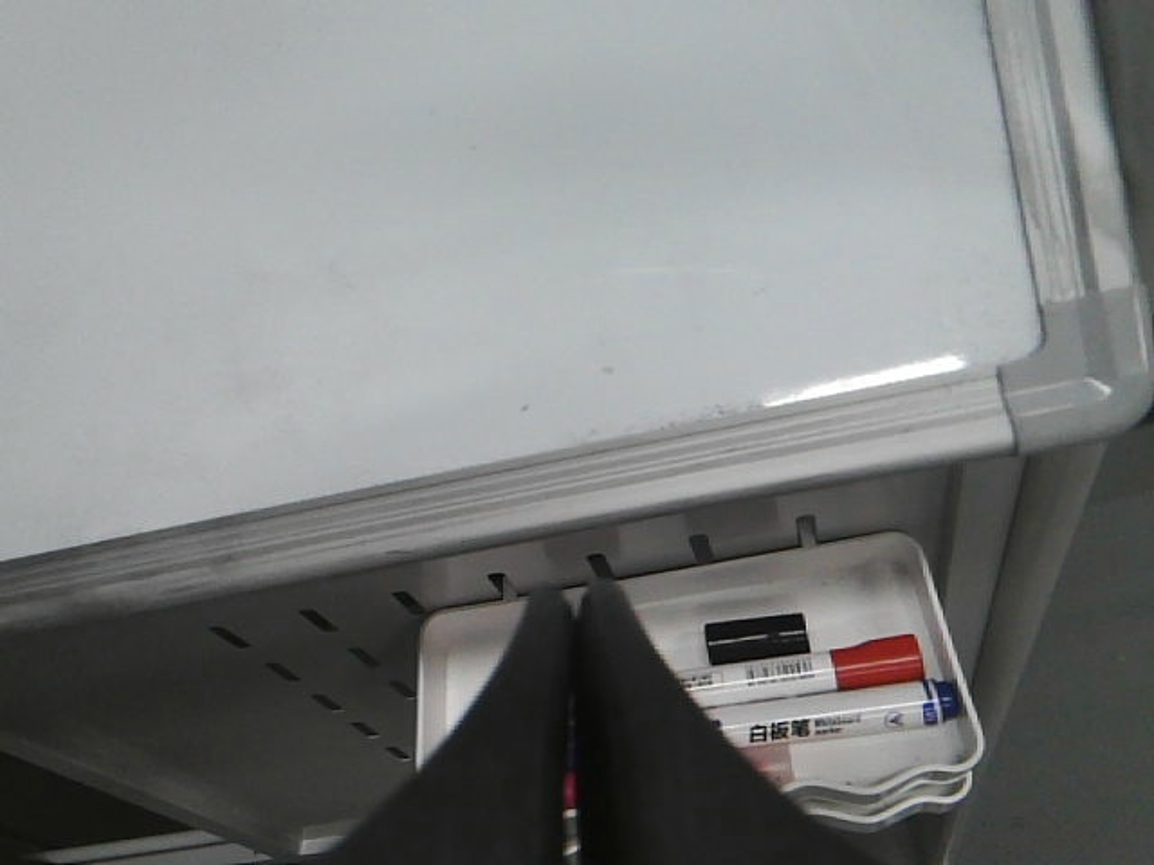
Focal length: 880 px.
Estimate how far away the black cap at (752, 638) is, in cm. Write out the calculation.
Real size ≈ 3.7 cm
Endpoints: (707, 644), (806, 633)
Size in the image = √((806 - 707)² + (644 - 633)²) = 100 px
Depth = focal length · real size / size in the image = 880 · 3.7 / 100 = 32.6 cm
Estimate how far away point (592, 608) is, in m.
0.105
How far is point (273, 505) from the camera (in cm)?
22.4
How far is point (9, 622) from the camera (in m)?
0.234
